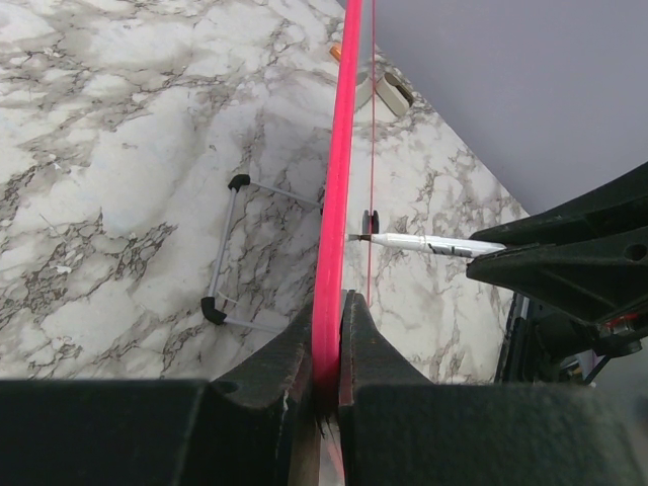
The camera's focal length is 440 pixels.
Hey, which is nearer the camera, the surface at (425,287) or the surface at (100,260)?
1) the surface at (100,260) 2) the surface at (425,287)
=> 1
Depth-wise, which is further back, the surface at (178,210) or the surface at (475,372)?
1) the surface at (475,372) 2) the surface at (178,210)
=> 1
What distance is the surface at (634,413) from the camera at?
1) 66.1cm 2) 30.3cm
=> 1
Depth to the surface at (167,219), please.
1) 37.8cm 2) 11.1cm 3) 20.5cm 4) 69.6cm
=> 1
